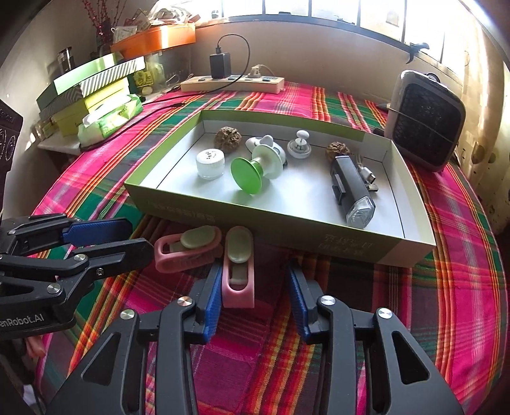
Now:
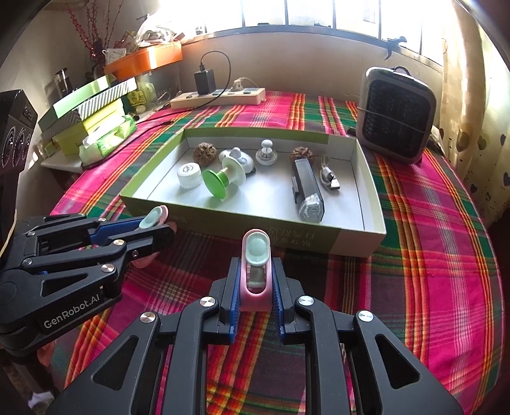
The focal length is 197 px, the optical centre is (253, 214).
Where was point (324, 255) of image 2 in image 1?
[370, 265]
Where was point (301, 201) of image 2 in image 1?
[351, 204]
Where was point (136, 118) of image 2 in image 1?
[142, 99]
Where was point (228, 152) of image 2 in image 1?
[258, 140]
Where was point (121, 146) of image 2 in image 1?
[125, 127]
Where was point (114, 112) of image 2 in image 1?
[119, 91]
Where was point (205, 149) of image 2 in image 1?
[229, 134]
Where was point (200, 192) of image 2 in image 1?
[225, 184]
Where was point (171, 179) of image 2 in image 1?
[186, 166]
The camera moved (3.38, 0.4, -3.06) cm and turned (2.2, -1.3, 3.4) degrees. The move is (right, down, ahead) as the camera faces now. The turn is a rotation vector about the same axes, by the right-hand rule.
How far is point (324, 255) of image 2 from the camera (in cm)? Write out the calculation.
Same point in image 1: (370, 265)
Lens distortion: too large to triangulate
Estimated depth ≈ 15.2 cm
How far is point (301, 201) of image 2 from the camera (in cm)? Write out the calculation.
Same point in image 1: (351, 204)
Lens distortion: too large to triangulate
Estimated depth ≈ 16.5 cm
